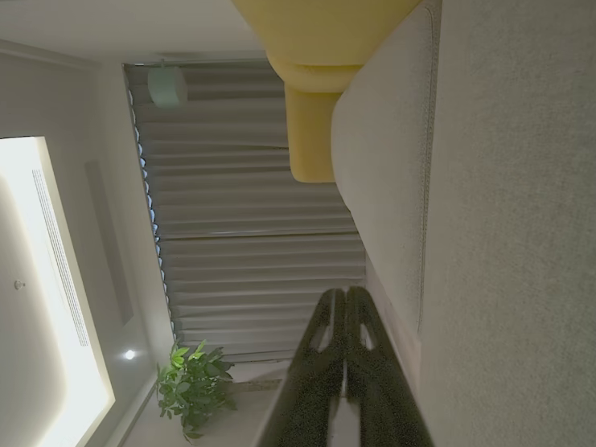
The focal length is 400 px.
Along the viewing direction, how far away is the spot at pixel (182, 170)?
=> Around 12.7 ft
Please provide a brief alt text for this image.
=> A sideways indoor view shows a yellow object against a grey fabric surface, with curtains and a leafy plant in the background.
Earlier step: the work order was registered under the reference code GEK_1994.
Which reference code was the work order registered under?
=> The work order was registered under the reference code GEK_1994.
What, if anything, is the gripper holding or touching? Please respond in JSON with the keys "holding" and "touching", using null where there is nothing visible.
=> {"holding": null, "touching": null}
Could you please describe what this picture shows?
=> The picture shows a room viewed sideways, with a dark gripper at the lower edge, grey upholstered-looking fabric on the right, a smooth yellow object at the top, and grey curtains, a green plant and a bright ceiling light beyond.
